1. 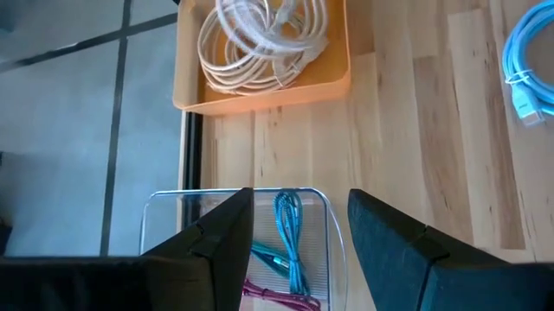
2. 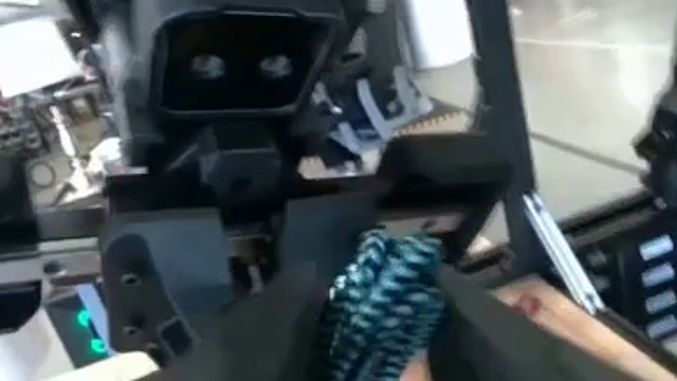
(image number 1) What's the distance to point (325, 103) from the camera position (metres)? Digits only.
0.393
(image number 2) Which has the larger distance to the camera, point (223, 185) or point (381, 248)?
point (223, 185)
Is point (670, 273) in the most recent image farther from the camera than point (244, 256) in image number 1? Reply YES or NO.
YES
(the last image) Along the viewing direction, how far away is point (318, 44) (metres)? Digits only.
0.151
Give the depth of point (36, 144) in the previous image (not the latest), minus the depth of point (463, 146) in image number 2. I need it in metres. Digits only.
1.933
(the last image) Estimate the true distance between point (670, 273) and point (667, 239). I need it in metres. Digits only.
0.052
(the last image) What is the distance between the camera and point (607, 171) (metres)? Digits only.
3.007
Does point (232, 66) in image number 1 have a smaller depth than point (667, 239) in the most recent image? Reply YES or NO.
YES
